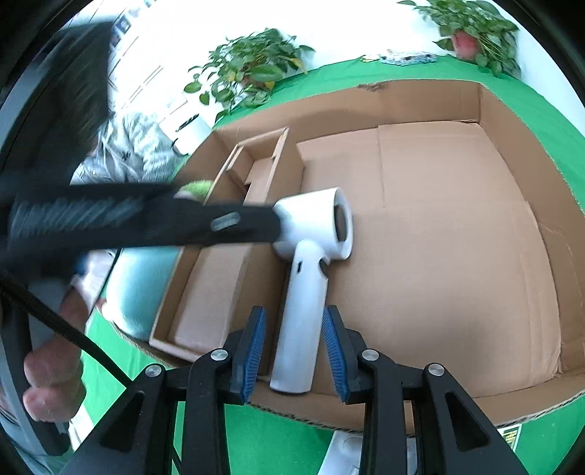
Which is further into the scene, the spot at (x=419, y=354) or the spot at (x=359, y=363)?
spot at (x=419, y=354)

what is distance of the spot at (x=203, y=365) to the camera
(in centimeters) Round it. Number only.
7

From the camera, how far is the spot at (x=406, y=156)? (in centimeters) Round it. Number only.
25

